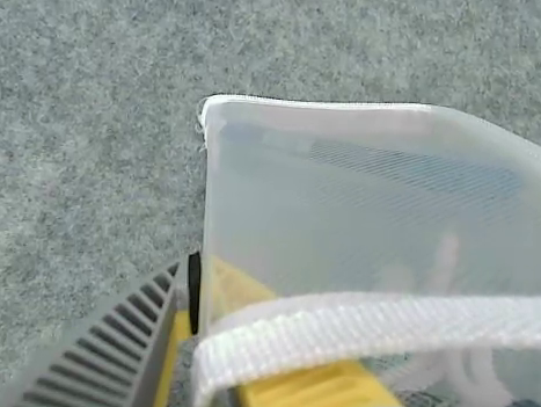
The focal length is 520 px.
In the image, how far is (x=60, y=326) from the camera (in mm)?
247

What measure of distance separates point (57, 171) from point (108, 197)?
27 millimetres

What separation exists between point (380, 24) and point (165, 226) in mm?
165

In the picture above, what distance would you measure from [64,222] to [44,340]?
5.7 cm

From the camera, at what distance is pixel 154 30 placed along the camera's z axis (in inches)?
10.30

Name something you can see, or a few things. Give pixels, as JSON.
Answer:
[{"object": "translucent white mesh pouch", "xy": [387, 216]}]

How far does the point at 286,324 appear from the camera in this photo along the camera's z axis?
7.7 centimetres

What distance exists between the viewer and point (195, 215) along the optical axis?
0.266 meters

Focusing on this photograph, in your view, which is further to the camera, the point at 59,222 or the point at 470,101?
the point at 470,101

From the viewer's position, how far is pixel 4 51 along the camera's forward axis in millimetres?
240

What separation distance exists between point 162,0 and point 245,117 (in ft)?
0.239

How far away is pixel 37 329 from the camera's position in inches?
9.61

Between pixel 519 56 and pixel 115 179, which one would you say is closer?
pixel 115 179

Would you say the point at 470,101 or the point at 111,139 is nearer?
the point at 111,139

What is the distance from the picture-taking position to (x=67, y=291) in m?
0.248

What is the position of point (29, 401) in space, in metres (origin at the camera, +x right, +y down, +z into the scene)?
(-0.030, 0.025, 0.064)

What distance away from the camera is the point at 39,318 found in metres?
0.244

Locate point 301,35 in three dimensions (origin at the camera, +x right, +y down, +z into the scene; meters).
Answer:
(0.017, -0.091, 0.285)
